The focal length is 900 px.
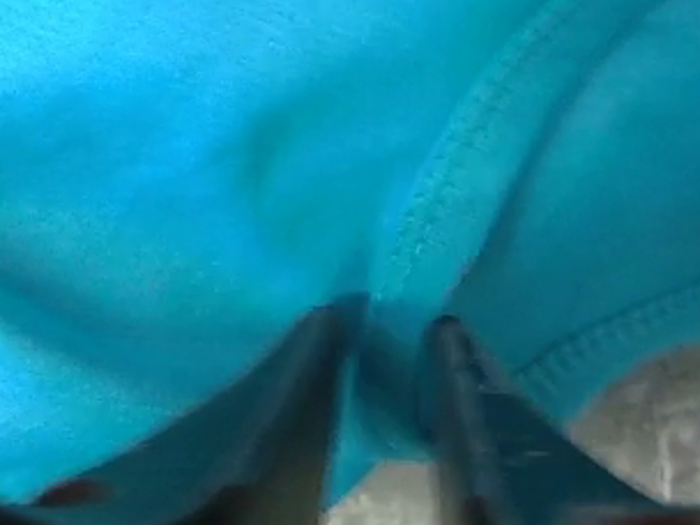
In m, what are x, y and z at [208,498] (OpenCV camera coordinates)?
(-0.011, 0.019, 0.074)

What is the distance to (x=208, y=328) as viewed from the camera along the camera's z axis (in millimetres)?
151

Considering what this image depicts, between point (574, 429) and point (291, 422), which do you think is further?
point (574, 429)

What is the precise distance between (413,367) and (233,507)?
0.079 meters

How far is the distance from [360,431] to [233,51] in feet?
0.224

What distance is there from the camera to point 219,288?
148 mm

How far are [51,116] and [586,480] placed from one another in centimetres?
9.4

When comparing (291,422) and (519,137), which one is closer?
(291,422)

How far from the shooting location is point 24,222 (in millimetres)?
142

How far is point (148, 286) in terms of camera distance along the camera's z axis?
148 mm

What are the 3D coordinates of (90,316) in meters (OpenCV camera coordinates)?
(-0.041, 0.009, 0.149)

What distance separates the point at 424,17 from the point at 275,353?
0.172ft

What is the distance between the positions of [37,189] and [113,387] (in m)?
0.035

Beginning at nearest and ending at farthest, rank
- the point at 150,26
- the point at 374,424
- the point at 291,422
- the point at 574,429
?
the point at 291,422 < the point at 150,26 < the point at 374,424 < the point at 574,429

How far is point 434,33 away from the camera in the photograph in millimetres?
131

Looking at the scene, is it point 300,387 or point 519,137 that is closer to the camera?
point 300,387

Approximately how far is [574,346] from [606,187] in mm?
30

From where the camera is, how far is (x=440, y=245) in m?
0.141

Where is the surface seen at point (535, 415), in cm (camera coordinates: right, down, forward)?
(2.0, 1.7, 9.8)

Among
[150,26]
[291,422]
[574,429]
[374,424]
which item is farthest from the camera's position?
[574,429]

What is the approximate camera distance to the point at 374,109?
0.136 metres

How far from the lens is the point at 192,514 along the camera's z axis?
0.067 metres

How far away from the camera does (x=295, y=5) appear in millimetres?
127
